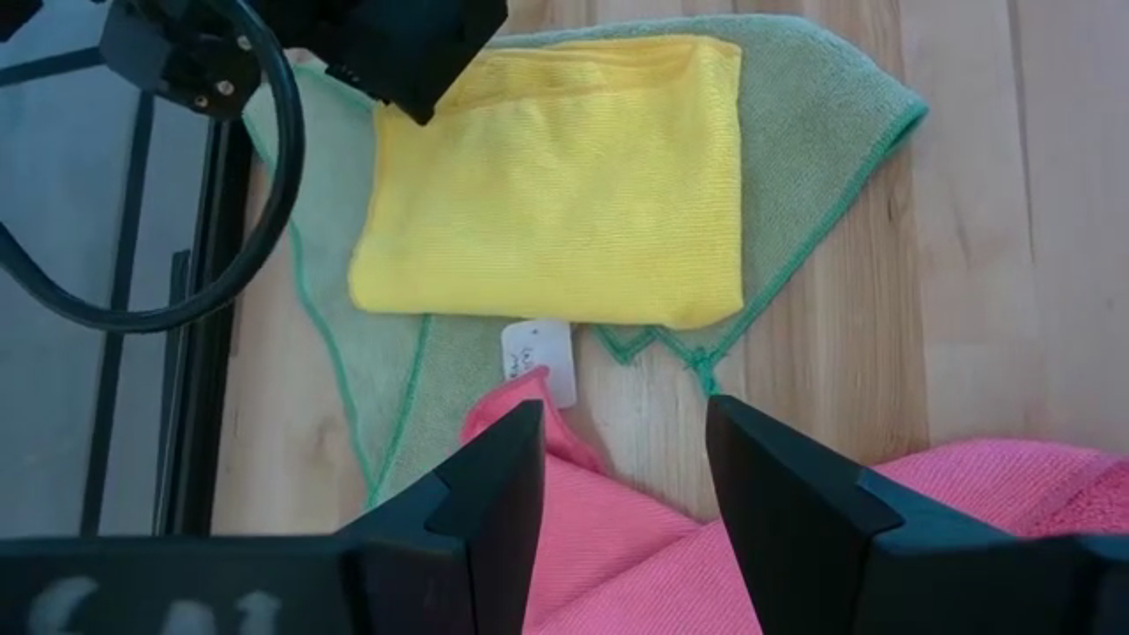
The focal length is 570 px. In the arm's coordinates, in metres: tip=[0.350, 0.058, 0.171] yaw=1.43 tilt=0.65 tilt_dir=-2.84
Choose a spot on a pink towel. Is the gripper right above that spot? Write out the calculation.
Pink towel: pixel (637, 574)
Where the gripper would land: (706, 442)
Error right in the image ≈ -0.035 m
Error up in the image ≈ -0.060 m
Image right, in the arm's axes = (cos(yaw), sin(yaw)) = (cos(1.43), sin(1.43)) = (0.140, 0.990)
Image up, in the arm's axes = (-sin(yaw), cos(yaw)) = (-0.990, 0.140)
Move = error right × image right + error up × image up = -0.035 × (0.140, 0.990) + (-0.060) × (-0.990, 0.140) = (0.054, -0.043) m
Goal = tip + move = (0.350, 0.058) + (0.054, -0.043) = (0.404, 0.015) m
Distance to move = √(0.054² + (-0.043)²) = 0.069 m
Lined up (within 0.02 m)? 0.069 ≥ 0.02, so no
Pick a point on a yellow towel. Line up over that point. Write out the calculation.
Yellow towel: pixel (554, 205)
Where the gripper would land: (706, 442)
Error right in the image ≈ -0.062 m
Error up in the image ≈ 0.111 m
Image right, in the arm's axes = (cos(yaw), sin(yaw)) = (cos(1.43), sin(1.43)) = (0.140, 0.990)
Image up, in the arm's axes = (-sin(yaw), cos(yaw)) = (-0.990, 0.140)
Move = error right × image right + error up × image up = -0.062 × (0.140, 0.990) + 0.111 × (-0.990, 0.140) = (-0.119, -0.046) m
Goal = tip + move = (0.350, 0.058) + (-0.119, -0.046) = (0.231, 0.012) m
Distance to move = √((-0.119)² + (-0.046)²) = 0.128 m
Lined up before the move (within 0.02 m)? 0.128 ≥ 0.02, so no
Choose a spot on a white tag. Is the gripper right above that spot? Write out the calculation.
White tag: pixel (535, 341)
Where the gripper would land: (706, 442)
Error right in the image ≈ -0.082 m
Error up in the image ≈ 0.052 m
Image right, in the arm's axes = (cos(yaw), sin(yaw)) = (cos(1.43), sin(1.43)) = (0.140, 0.990)
Image up, in the arm's axes = (-sin(yaw), cos(yaw)) = (-0.990, 0.140)
Move = error right × image right + error up × image up = -0.082 × (0.140, 0.990) + 0.052 × (-0.990, 0.140) = (-0.063, -0.074) m
Goal = tip + move = (0.350, 0.058) + (-0.063, -0.074) = (0.287, -0.016) m
Distance to move = √((-0.063)² + (-0.074)²) = 0.097 m
Lined up (within 0.02 m)? 0.097 ≥ 0.02, so no
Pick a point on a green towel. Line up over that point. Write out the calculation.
Green towel: pixel (829, 113)
Where the gripper would land: (706, 442)
Error right in the image ≈ 0.066 m
Error up in the image ≈ 0.151 m
Image right, in the arm's axes = (cos(yaw), sin(yaw)) = (cos(1.43), sin(1.43)) = (0.140, 0.990)
Image up, in the arm's axes = (-sin(yaw), cos(yaw)) = (-0.990, 0.140)
Move = error right × image right + error up × image up = 0.066 × (0.140, 0.990) + 0.151 × (-0.990, 0.140) = (-0.140, 0.086) m
Goal = tip + move = (0.350, 0.058) + (-0.140, 0.086) = (0.210, 0.144) m
Distance to move = √((-0.140)² + 0.086²) = 0.164 m
Lined up before the move (within 0.02 m)? 0.164 ≥ 0.02, so no
